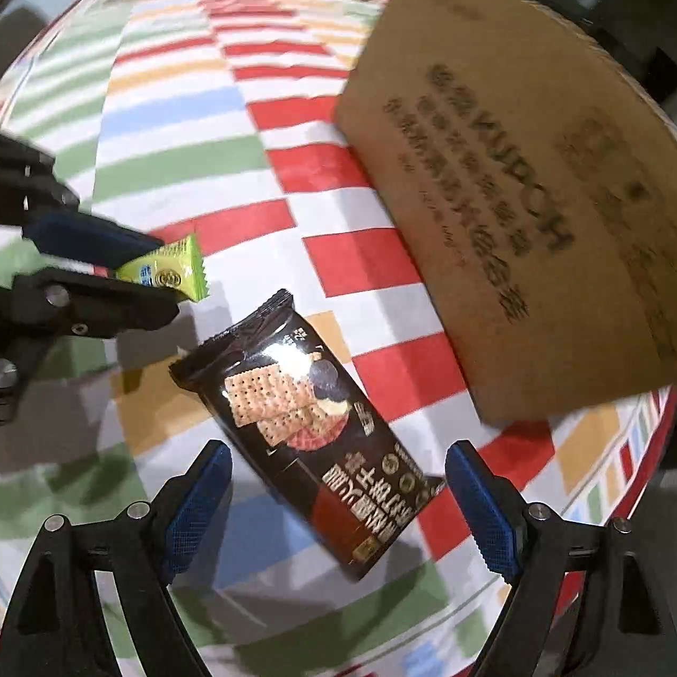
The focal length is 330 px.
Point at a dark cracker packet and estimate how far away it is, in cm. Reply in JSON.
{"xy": [270, 380], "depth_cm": 12.9}
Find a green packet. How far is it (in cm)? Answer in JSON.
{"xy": [176, 265], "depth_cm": 10.4}
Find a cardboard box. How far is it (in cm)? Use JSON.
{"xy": [559, 220], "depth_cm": 9.0}
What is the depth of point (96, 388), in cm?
11.8
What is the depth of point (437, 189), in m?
0.140
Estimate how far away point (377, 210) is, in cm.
18.5
